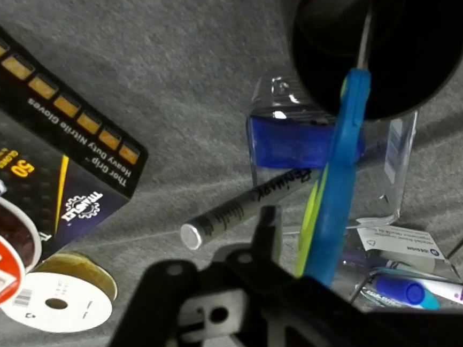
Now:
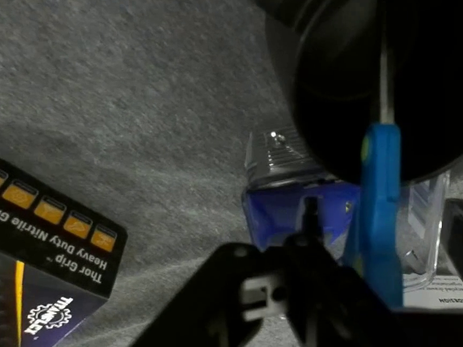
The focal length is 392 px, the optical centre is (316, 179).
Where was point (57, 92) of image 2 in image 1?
[105, 22]
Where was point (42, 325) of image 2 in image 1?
[75, 214]
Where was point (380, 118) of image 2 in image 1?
[357, 64]
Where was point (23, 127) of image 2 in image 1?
[74, 49]
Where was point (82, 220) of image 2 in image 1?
[113, 135]
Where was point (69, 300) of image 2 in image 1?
[99, 195]
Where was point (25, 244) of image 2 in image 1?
[69, 143]
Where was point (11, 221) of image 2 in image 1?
[60, 124]
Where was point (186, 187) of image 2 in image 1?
[201, 119]
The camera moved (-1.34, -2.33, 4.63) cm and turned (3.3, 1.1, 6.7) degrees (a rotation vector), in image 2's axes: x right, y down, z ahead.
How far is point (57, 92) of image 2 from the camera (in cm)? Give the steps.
In image 1: (105, 22)
Lens distortion: small
Corrected for the turn = (105, 22) rotated by (-3.3, -1.1, -6.7) degrees = (84, 72)
Shift in x = 84 - 57 = 27 px
Pixels from centre = 84 - 316 = -232 px
Depth = (focal length * move right - pixels from centre * move ahead) / shift = (392 * (-1.34) - (-232) * 4.63) / 27 = (-525.28 - (-1074.16)) / 27 = 548.88 / 27 = 20.3 cm
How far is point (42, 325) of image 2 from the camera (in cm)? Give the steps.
In image 1: (75, 214)
Lens distortion: small
Corrected for the turn = (75, 214) rotated by (-3.3, -1.1, -6.7) degrees = (70, 266)
Shift in y = 266 - 325 = -59 px
Pixels from centre = 266 - 179 = 87 px
Depth = (focal length * move down - pixels from centre * move ahead) / shift = (392 * (-2.33) - 87 * 4.63) / (-59) = (-913.36 - 402.81) / (-59) = -1316.17 / (-59) = 22.3 cm
